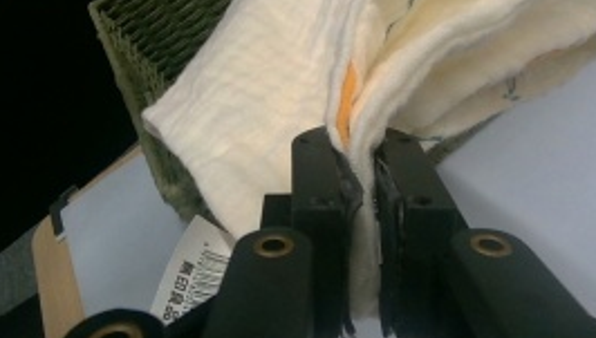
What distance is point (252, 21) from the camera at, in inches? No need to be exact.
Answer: 7 inches
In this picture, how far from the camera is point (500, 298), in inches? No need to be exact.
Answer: 2 inches
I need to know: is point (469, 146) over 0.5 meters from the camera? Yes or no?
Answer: No
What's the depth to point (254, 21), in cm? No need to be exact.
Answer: 17 centimeters
